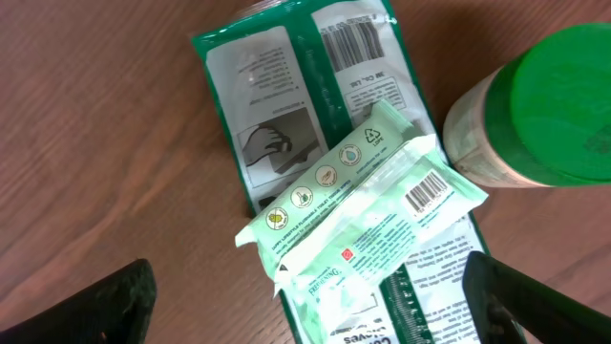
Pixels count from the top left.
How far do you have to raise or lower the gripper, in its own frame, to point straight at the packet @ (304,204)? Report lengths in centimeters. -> Down: 2.4 centimeters
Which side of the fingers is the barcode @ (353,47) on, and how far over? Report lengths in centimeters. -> Right: 3.3 centimeters
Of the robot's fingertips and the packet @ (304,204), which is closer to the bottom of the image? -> The robot's fingertips
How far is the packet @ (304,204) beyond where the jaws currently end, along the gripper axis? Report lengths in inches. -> 3.4 inches
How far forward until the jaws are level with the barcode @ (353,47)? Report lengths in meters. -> 0.151 meters
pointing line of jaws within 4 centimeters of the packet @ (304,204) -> Yep
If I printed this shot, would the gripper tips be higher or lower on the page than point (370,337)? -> Higher
